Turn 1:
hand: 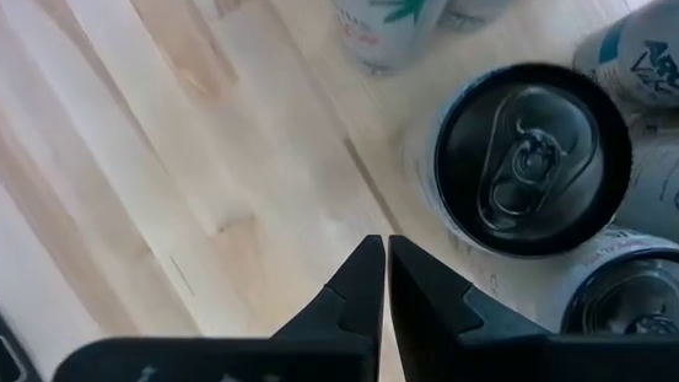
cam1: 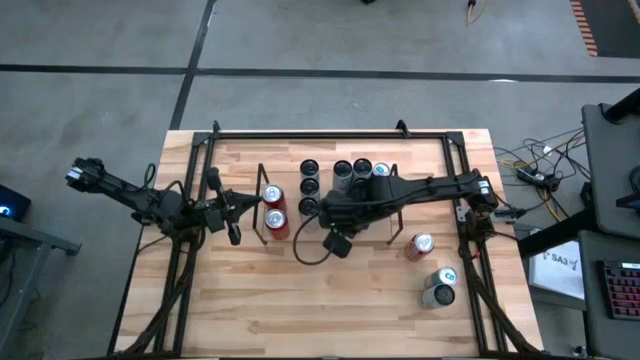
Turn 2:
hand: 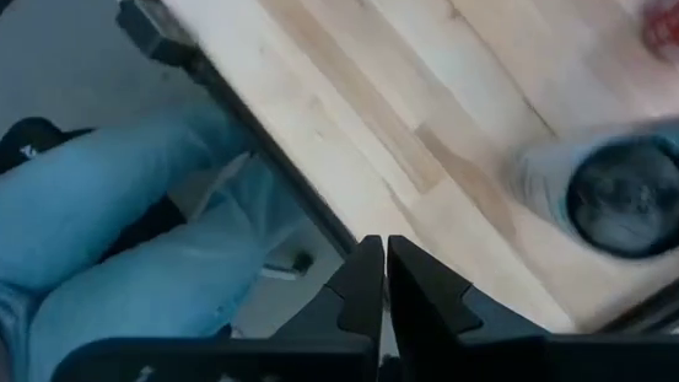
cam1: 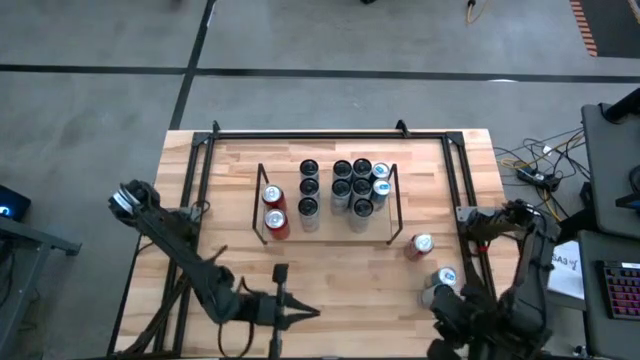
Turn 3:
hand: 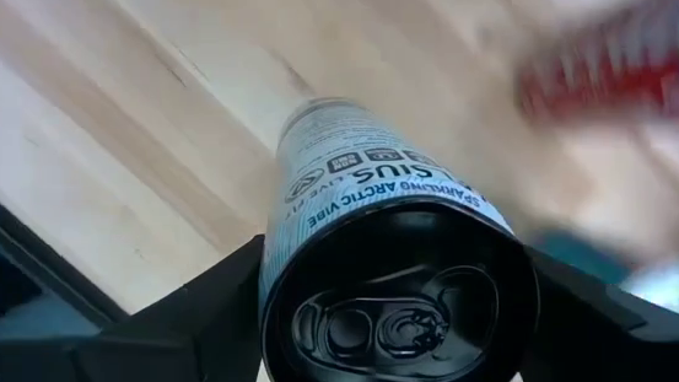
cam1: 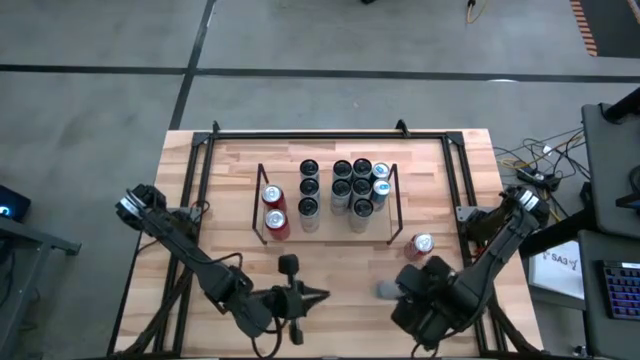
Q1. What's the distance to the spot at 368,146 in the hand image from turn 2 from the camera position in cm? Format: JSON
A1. {"estimate_cm": 34.3}

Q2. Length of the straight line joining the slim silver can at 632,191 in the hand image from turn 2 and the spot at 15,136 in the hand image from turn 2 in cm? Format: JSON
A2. {"estimate_cm": 54.6}

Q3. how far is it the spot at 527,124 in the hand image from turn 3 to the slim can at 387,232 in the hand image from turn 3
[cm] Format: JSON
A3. {"estimate_cm": 21.5}

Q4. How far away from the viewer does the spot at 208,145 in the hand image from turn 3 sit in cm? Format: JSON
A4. {"estimate_cm": 25.1}

